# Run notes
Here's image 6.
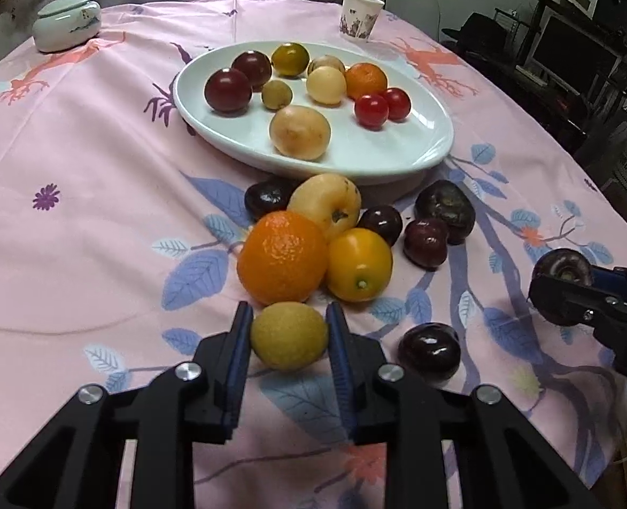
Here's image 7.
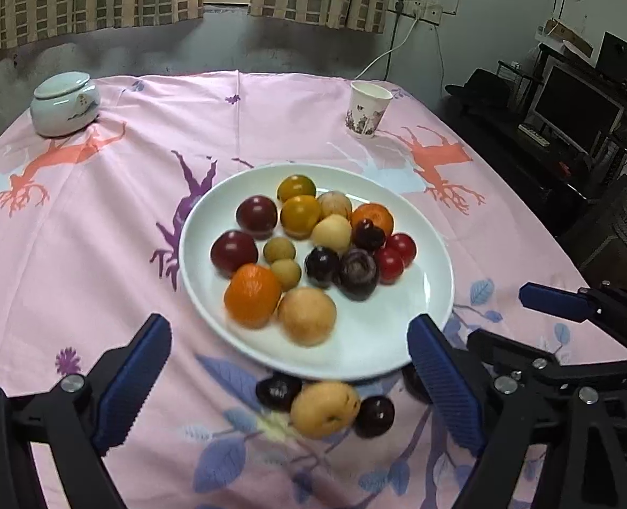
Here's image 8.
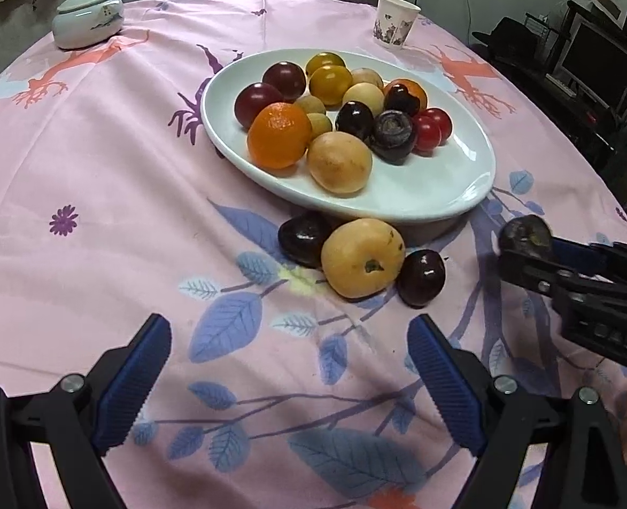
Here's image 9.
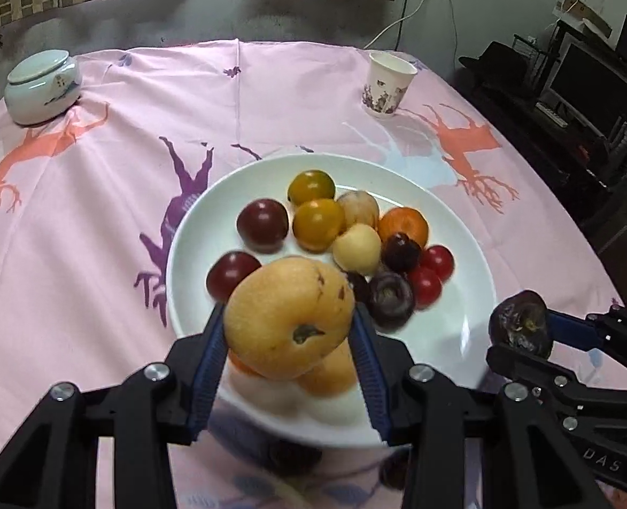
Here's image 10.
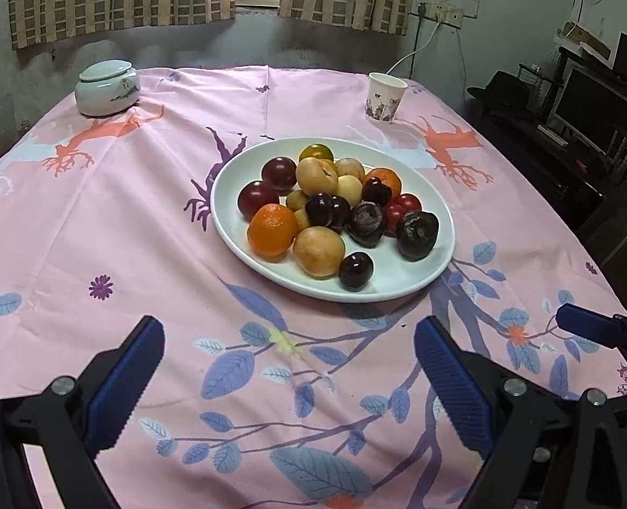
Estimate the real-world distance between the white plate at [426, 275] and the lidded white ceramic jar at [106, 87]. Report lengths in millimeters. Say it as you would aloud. Five hundred eighty-three millimetres
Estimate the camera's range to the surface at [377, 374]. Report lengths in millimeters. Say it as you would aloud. Two hundred forty millimetres
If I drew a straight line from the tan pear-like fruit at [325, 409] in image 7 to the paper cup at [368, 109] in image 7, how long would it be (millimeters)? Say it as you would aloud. Four hundred forty millimetres
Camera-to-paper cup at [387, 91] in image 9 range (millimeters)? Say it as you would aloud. Four hundred four millimetres
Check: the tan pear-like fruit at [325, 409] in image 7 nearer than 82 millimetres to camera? No
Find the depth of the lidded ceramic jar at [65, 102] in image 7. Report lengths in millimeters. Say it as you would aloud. Three hundred sixty-nine millimetres
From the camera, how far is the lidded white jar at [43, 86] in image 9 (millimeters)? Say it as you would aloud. Two hundred ninety-two millimetres
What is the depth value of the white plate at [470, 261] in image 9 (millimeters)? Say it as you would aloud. Two hundred seventy millimetres
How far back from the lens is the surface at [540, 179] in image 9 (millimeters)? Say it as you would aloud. Four hundred twenty-five millimetres
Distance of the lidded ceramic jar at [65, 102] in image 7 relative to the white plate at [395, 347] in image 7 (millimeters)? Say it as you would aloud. Five hundred sixty-six millimetres
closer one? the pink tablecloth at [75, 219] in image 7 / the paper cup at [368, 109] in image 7 The pink tablecloth
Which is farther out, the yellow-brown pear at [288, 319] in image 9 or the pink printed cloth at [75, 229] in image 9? The pink printed cloth
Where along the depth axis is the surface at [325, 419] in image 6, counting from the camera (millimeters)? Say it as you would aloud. One hundred thirty-eight millimetres
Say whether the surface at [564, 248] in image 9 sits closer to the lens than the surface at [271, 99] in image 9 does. Yes
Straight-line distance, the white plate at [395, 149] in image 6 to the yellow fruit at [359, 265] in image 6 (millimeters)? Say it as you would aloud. One hundred fifty-eight millimetres
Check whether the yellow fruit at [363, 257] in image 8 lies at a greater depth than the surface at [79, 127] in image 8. No
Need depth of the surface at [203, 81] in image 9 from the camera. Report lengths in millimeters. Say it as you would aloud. Four hundred twenty-seven millimetres
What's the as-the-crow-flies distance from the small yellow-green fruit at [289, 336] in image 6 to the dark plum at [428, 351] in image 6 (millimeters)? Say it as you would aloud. Seventy-two millimetres
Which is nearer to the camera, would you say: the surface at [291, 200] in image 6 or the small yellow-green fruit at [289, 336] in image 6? The small yellow-green fruit at [289, 336] in image 6
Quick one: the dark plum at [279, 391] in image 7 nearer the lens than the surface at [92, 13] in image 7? Yes
